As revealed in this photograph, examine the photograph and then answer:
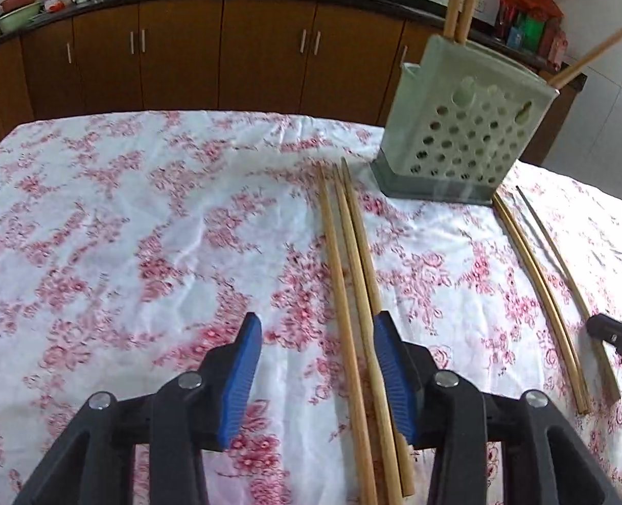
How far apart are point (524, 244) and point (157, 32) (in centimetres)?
147.0

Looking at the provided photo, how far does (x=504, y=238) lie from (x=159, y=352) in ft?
0.965

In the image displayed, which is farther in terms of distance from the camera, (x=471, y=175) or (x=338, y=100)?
(x=338, y=100)

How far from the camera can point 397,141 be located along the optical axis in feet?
0.798

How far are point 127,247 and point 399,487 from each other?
0.214m

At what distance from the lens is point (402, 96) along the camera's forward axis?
0.744 feet

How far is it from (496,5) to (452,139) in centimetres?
210.7

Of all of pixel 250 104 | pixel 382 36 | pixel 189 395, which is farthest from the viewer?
pixel 250 104

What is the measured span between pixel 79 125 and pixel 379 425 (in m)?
0.429

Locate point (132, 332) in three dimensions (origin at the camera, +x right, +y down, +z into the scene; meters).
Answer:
(-0.099, 0.045, 0.150)

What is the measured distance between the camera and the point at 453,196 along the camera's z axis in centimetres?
27.5

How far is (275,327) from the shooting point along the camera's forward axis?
0.170 meters

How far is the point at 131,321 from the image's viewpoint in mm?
155

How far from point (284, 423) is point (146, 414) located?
0.083 meters

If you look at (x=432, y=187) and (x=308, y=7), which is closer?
(x=432, y=187)

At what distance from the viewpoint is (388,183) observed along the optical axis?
26.5 centimetres

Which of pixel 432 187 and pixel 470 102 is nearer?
pixel 470 102

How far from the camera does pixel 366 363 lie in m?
0.163

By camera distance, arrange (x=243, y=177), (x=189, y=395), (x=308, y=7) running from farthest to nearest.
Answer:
1. (x=308, y=7)
2. (x=243, y=177)
3. (x=189, y=395)

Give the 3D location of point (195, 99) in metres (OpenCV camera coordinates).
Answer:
(-0.540, -0.702, 1.264)

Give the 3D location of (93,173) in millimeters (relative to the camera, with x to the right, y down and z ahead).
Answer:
(-201, -71, 231)

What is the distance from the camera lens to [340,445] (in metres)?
0.131

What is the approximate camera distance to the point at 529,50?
4.225ft
